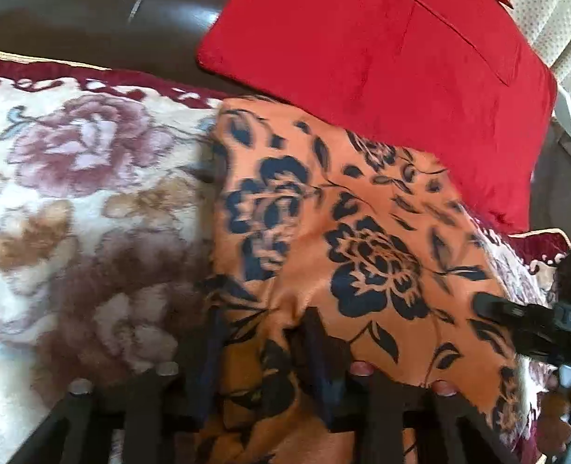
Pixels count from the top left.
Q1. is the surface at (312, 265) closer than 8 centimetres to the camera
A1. No.

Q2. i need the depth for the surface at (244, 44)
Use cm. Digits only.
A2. 27.3

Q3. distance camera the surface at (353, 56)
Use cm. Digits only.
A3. 31.7

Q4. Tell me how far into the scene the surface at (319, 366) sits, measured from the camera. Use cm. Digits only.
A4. 8.3

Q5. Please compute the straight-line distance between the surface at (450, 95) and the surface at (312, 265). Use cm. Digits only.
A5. 43.7

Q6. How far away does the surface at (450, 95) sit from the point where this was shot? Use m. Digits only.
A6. 0.383

